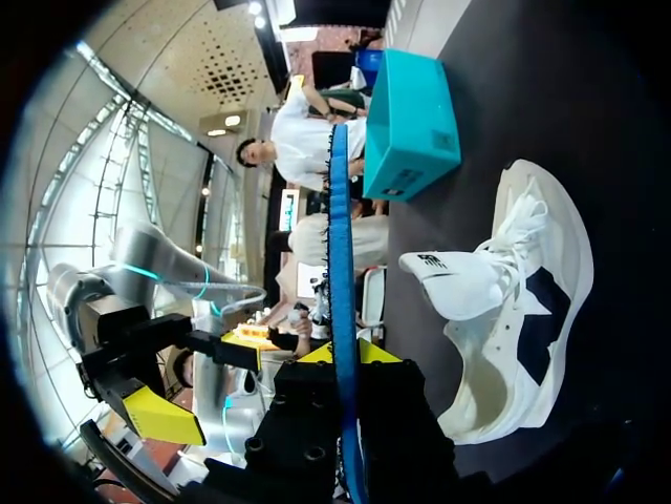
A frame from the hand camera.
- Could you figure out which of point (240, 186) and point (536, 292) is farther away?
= point (240, 186)
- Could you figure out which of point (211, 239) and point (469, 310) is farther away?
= point (211, 239)
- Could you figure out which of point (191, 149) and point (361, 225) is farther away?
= point (191, 149)
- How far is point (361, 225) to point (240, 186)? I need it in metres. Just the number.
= 5.76
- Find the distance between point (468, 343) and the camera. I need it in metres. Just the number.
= 0.18
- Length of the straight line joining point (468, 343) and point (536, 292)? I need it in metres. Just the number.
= 0.08
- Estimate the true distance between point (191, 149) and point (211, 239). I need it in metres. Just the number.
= 2.77
